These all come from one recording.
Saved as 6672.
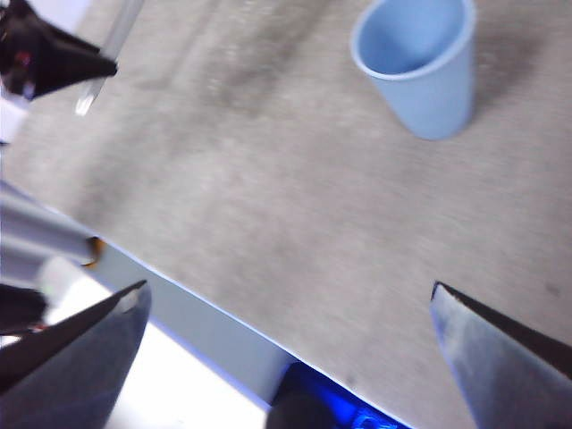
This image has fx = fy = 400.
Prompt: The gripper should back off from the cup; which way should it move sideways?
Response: Left.

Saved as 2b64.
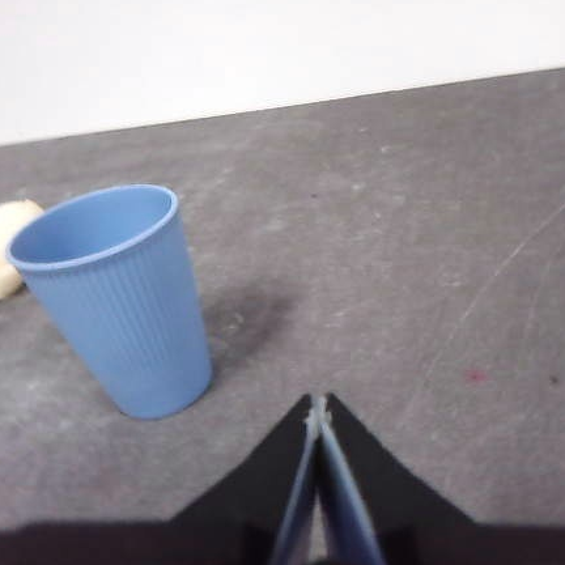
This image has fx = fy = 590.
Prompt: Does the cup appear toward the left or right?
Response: Left.

